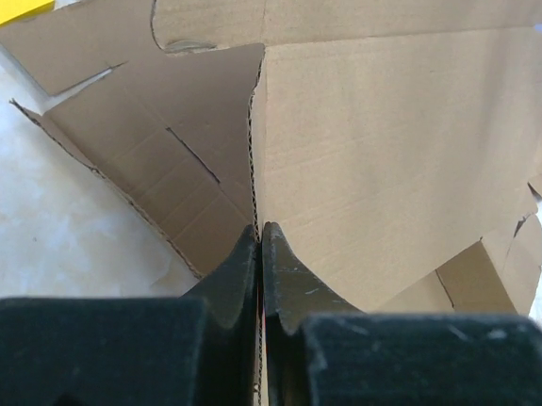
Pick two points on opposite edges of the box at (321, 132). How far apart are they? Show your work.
True size ≈ 37.8 cm
Edge pixels: (46, 132), (537, 132)
Size in pixels = 537 − 46 = 491 px
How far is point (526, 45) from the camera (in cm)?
28.2
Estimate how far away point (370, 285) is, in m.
0.24
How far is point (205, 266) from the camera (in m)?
0.30
